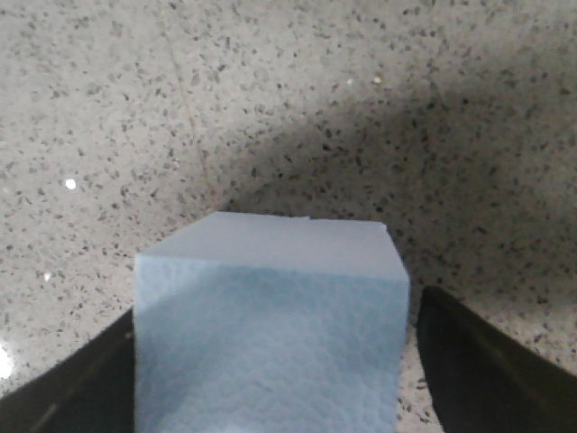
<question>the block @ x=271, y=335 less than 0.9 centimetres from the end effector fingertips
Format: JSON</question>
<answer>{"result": false}</answer>
